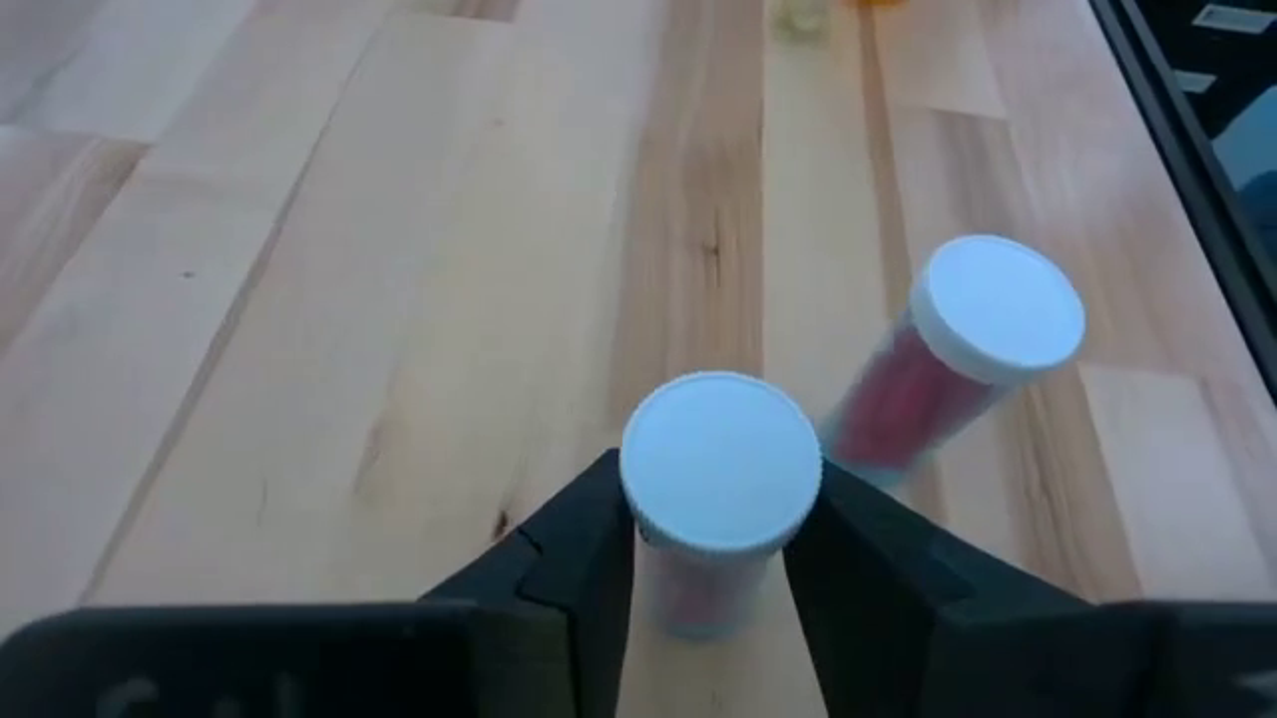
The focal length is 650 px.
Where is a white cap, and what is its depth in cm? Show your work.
Position in the image: (994, 302)
Opposite edges: (921, 273), (1074, 350)
Size in pixels = sqrt((1074 - 921)^2 + (350 - 273)^2) = 171 px
Real size ≈ 2.5 cm
Distance = focal length * real size / size in pixels = 650 * 2.5 / 171 = 9.5 cm
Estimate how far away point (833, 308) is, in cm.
17.6
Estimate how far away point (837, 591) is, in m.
0.08
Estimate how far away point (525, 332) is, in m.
0.16
